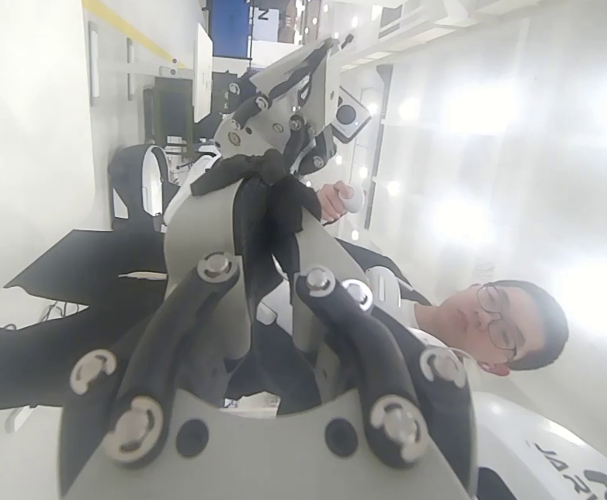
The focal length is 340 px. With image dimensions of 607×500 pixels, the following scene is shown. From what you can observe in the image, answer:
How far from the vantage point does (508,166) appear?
5.38 metres

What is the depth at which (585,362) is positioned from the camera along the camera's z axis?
16.507ft

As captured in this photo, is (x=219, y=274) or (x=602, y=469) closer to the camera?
(x=219, y=274)

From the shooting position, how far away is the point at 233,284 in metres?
0.09

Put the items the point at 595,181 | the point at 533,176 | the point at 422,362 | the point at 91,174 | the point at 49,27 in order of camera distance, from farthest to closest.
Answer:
the point at 533,176, the point at 595,181, the point at 91,174, the point at 49,27, the point at 422,362

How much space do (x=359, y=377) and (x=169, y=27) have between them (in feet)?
14.52

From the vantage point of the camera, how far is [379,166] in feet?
23.17

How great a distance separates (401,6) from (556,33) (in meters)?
2.40

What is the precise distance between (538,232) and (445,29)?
366.0cm

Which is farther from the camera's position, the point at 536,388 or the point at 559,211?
the point at 536,388

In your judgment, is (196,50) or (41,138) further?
(196,50)

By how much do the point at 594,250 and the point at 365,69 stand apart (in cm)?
470.3

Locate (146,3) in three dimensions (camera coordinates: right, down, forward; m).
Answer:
(-1.380, -2.157, 2.590)

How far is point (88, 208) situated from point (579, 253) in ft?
18.97

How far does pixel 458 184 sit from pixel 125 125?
5.34 metres

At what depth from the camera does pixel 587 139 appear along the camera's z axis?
4513 mm

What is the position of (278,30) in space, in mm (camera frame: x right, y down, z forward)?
(-450, -3846, 5433)

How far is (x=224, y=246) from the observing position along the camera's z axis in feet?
0.40

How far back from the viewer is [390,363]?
0.08m

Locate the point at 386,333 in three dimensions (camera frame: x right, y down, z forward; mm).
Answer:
(18, 17, 83)

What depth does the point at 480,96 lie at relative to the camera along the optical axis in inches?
216.69

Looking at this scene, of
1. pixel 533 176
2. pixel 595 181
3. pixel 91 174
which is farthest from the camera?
pixel 533 176

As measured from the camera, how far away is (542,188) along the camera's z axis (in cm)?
507.5
